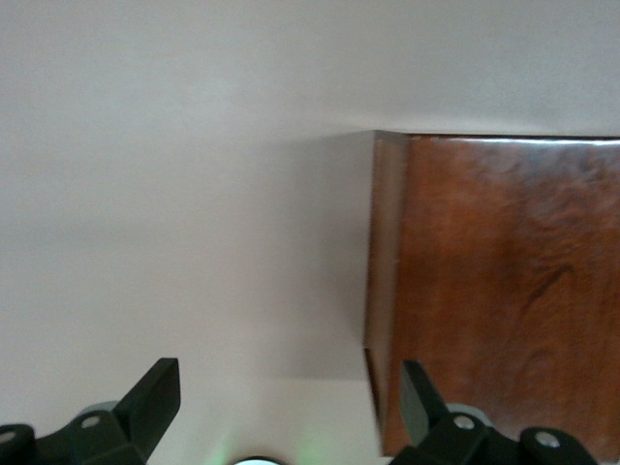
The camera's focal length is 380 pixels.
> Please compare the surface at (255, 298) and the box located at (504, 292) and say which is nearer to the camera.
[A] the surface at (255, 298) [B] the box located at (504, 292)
[B]
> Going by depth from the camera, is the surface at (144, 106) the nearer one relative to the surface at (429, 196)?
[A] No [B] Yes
[A]
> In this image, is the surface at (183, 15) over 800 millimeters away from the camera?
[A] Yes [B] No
[B]
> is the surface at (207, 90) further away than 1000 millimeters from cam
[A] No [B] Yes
[A]
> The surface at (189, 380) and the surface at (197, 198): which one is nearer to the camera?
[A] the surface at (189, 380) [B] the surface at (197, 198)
[B]
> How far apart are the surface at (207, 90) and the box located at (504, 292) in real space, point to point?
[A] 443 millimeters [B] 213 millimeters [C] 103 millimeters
[A]
